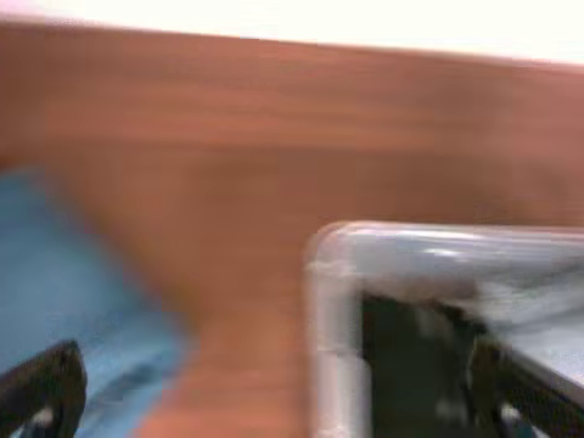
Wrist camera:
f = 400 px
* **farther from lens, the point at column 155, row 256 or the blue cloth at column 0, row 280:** point at column 155, row 256
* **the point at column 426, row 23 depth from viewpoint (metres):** 0.490
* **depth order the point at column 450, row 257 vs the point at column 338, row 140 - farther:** point at column 338, row 140
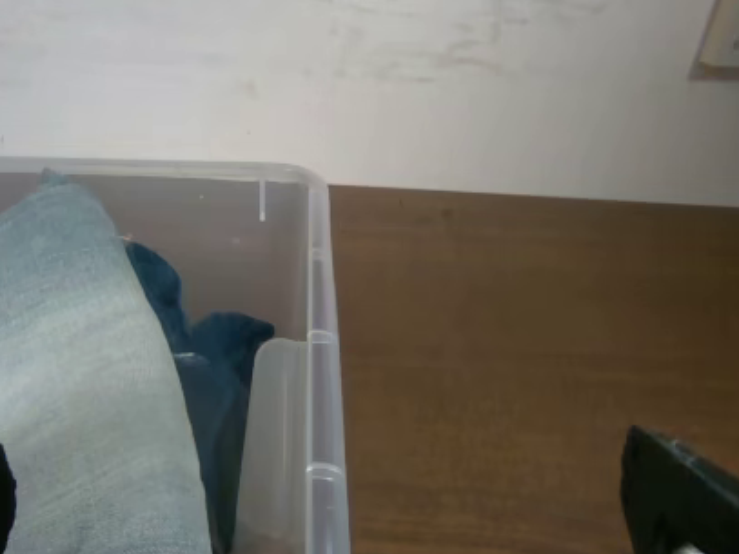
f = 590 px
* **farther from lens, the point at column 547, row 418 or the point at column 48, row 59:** point at column 48, row 59
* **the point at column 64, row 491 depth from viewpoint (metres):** 0.154
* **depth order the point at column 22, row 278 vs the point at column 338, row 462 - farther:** point at column 22, row 278
